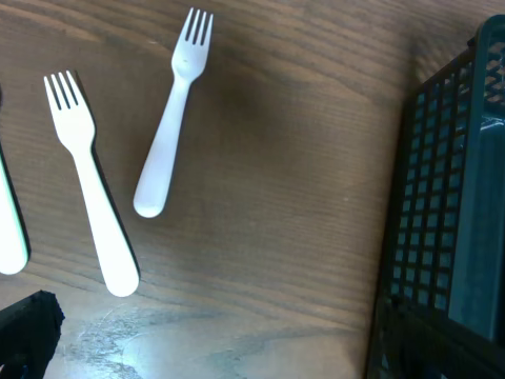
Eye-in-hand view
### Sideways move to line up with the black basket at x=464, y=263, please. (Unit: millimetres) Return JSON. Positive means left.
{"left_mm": -137}

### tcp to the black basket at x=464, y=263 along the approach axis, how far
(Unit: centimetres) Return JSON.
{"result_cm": 7.9}

